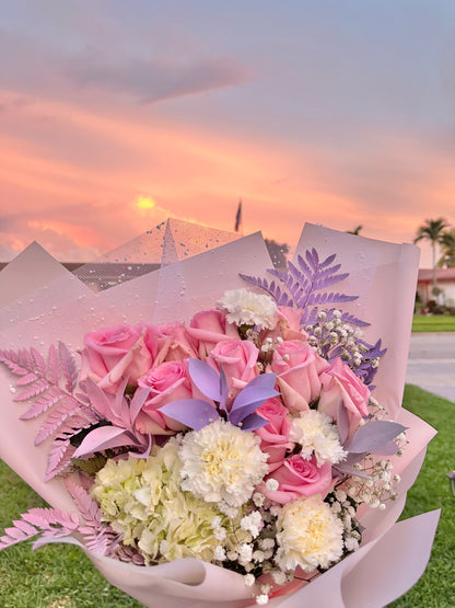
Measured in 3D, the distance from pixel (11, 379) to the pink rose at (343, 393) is 300 millimetres.
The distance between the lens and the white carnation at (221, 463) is 783 millimetres.
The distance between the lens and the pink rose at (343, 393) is 817 millimetres.
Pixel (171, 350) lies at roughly 852 millimetres from the camera.
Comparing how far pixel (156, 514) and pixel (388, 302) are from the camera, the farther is pixel (388, 302).
